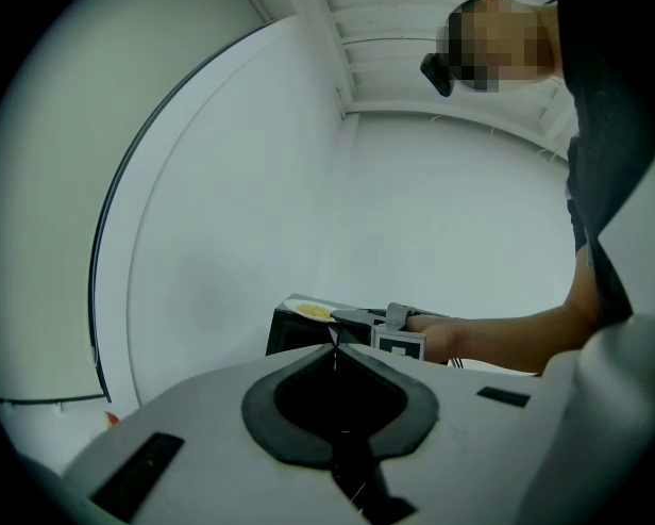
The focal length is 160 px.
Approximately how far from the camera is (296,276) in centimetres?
98.6

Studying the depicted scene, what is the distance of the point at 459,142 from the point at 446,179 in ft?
1.621

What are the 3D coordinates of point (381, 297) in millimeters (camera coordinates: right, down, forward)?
(341, 224, 974)

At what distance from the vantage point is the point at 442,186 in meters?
0.953

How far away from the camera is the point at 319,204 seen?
1142mm

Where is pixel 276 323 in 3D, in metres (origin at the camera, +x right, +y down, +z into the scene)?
(-0.100, 0.119, 0.297)

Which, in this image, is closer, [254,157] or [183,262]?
[183,262]

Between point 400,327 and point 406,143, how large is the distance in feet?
5.029

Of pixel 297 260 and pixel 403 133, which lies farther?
pixel 403 133

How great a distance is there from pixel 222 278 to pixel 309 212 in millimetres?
689

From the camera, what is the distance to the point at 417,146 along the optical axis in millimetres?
1060

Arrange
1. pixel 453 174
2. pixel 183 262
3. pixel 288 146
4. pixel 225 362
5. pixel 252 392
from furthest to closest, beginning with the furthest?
pixel 453 174, pixel 288 146, pixel 225 362, pixel 183 262, pixel 252 392

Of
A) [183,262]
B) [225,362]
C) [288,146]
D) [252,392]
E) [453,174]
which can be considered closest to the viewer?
[252,392]

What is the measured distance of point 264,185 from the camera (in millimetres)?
670

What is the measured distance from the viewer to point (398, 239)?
39.46 inches

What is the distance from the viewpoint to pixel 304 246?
3.441 feet

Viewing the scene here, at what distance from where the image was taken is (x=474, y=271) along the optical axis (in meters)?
0.807

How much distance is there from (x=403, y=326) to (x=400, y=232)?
0.941 meters

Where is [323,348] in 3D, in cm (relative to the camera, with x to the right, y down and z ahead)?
(-0.3, 5.7, 9.8)

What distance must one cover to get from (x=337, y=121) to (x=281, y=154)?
949mm

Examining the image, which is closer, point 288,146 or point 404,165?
point 288,146

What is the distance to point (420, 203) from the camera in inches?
38.94

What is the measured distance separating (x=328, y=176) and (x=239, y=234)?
0.905 metres
